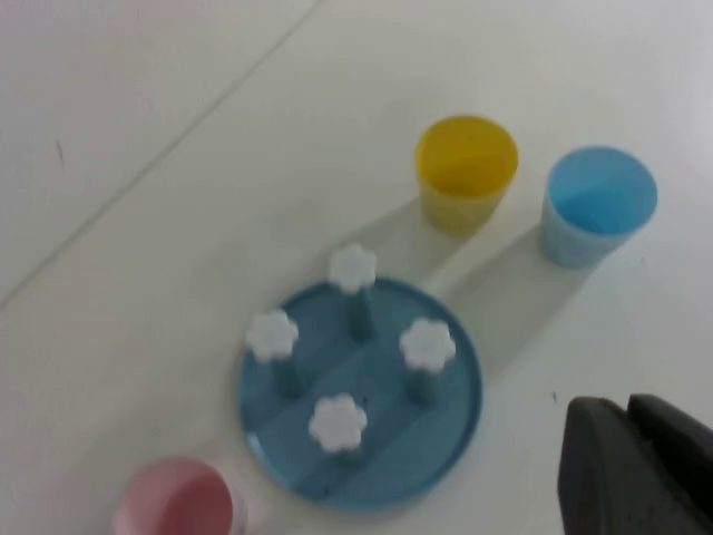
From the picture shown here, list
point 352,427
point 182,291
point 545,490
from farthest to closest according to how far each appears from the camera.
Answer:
point 182,291, point 545,490, point 352,427

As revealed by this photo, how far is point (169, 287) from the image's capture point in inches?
22.98

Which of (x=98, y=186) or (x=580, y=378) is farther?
(x=98, y=186)

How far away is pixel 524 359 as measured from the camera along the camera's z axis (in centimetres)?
53.2

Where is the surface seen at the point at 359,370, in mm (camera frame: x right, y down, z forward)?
(6, 75, 536)

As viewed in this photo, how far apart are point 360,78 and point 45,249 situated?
33.5cm

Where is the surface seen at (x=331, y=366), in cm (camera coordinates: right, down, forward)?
(-1.7, 7.2, 53.9)

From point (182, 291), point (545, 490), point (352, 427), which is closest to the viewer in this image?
point (352, 427)

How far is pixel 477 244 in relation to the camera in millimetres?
577

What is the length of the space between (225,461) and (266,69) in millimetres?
384

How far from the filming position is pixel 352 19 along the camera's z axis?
2.280 ft

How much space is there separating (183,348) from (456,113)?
329 millimetres

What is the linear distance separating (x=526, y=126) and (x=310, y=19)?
25.2 centimetres

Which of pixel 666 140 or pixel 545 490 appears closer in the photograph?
pixel 545 490

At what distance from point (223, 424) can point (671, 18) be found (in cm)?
56.7

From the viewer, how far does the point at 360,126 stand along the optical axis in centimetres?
63.9

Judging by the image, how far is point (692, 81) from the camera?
627 millimetres

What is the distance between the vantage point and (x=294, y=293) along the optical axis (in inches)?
22.50

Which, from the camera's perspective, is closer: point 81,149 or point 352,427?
point 352,427

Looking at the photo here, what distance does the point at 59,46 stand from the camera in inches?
27.86

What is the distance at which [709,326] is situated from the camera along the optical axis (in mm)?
532

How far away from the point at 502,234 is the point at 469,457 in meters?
0.191

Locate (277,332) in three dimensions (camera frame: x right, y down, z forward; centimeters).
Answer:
(-4.5, 3.4, 40.6)
